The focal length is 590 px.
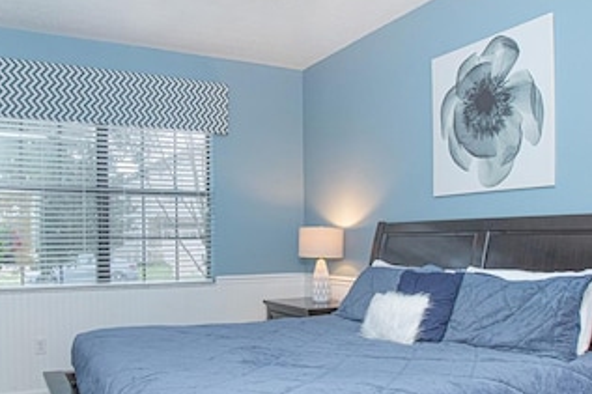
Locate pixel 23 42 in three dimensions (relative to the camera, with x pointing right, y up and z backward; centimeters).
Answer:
(-194, 108, -426)

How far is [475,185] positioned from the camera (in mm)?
3465

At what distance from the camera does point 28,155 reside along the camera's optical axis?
4.25m

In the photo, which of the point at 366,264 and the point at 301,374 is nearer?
the point at 301,374

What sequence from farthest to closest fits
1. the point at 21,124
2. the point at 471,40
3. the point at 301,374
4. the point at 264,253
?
the point at 264,253, the point at 21,124, the point at 471,40, the point at 301,374

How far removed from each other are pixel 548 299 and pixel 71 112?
3447 mm

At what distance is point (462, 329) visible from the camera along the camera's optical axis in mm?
2673

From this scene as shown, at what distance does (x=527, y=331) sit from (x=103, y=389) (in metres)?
1.73

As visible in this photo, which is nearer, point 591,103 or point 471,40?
point 591,103

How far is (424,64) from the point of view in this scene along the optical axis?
3882 millimetres

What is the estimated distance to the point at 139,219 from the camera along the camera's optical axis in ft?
15.1

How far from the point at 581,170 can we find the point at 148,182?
10.2 ft

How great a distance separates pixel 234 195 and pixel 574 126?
2.79 m

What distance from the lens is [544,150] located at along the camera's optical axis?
307 centimetres

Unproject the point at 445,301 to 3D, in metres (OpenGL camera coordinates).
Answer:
(0.73, -0.52, -2.84)

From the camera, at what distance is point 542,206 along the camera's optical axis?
310 centimetres

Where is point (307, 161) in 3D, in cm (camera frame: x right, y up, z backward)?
(10, 30, -525)

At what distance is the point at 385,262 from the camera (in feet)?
13.1

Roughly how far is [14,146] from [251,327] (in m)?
2.34

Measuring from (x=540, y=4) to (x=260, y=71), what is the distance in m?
2.55

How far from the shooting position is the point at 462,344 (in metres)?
2.62

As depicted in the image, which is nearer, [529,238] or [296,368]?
[296,368]

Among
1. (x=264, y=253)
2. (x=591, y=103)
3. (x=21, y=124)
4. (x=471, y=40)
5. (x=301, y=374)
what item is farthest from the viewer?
(x=264, y=253)
